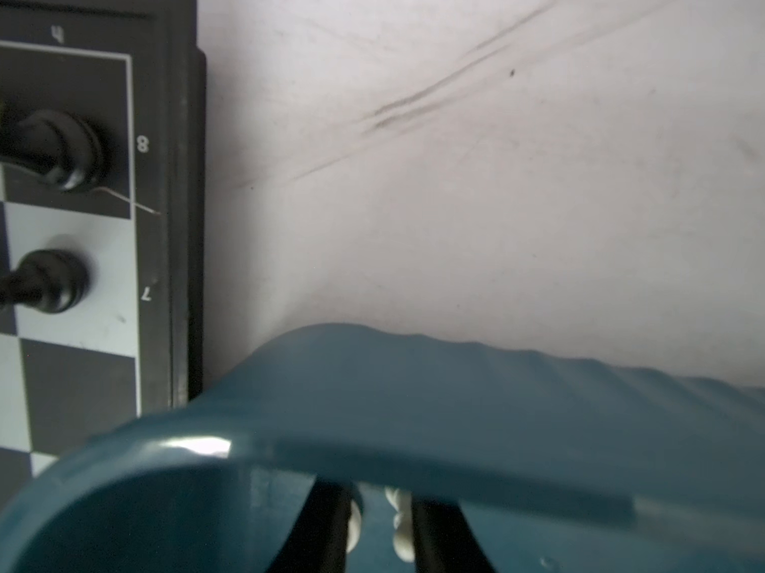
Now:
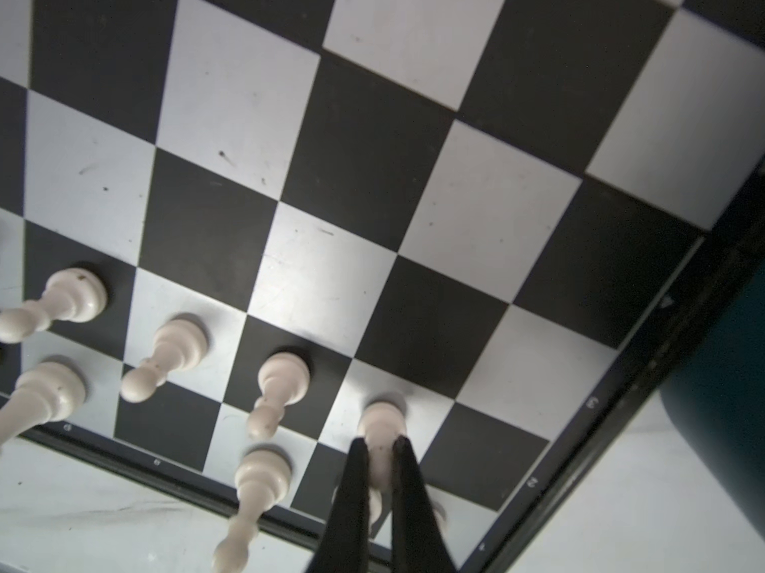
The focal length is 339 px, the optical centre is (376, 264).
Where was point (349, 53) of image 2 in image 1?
out of view
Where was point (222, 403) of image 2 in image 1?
out of view
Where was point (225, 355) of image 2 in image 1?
out of view
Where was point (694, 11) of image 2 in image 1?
[41, 451]
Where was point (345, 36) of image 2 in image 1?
out of view
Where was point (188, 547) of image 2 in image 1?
out of view
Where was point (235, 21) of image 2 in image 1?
out of view
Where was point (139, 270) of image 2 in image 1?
out of view
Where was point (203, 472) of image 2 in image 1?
out of view
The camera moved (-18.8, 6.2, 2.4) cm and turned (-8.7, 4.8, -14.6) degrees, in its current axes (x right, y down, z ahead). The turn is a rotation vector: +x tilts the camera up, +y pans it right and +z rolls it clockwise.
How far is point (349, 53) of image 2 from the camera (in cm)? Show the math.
Same point in image 1: out of view, so can't triangulate
Estimated depth ≈ 8.1 cm
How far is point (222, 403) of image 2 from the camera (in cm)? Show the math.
Same point in image 1: out of view, so can't triangulate
Estimated depth ≈ 11.7 cm
